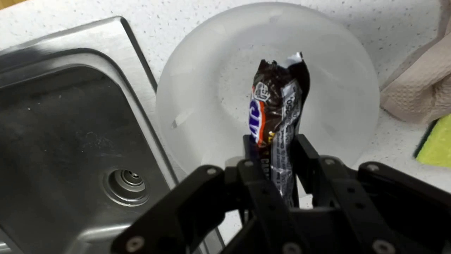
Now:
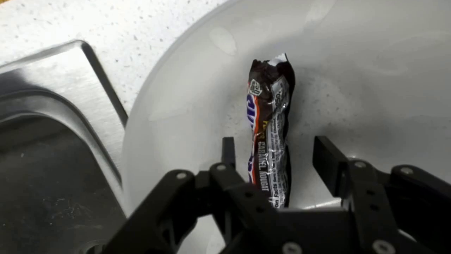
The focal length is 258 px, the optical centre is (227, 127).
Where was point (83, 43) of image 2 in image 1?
[121, 18]
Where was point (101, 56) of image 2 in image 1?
[133, 28]
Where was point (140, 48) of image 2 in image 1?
[161, 24]
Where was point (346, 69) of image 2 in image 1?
[300, 47]
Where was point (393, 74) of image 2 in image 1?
[331, 52]
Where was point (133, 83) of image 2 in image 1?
[155, 48]
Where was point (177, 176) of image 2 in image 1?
on the gripper
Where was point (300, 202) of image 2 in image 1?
hidden
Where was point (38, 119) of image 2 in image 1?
[89, 69]
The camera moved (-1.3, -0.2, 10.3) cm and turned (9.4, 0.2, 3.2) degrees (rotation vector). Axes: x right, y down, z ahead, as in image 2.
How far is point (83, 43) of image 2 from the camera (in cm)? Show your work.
Same point in image 1: (121, 18)
Lens distortion: small
With the camera's turn undone = (121, 18) rotated by (-9.4, -0.2, -3.2) degrees = (121, 71)
Parallax in x = 121 - 83 = 38 px
Pixels from centre = 121 - 227 = -106 px
Depth = (focal length · move right - pixels from centre · move ahead) / parallax = (258 · (-1.3) - (-106) · 10.3) / 38 = (-335.4 - (-1091.8)) / 38 = 756.4 / 38 = 19.9 cm
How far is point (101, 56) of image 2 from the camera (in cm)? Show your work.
Same point in image 1: (133, 28)
Lens distortion: small
With the camera's turn undone = (133, 28) rotated by (-9.4, -0.2, -3.2) degrees = (132, 79)
Parallax in x = 132 - 101 = 31 px
Pixels from centre = 132 - 227 = -95 px
Depth = (focal length · move right - pixels from centre · move ahead) / parallax = (258 · (-1.3) - (-95) · 10.3) / 31 = (-335.4 - (-978.5)) / 31 = 643.1 / 31 = 20.7 cm
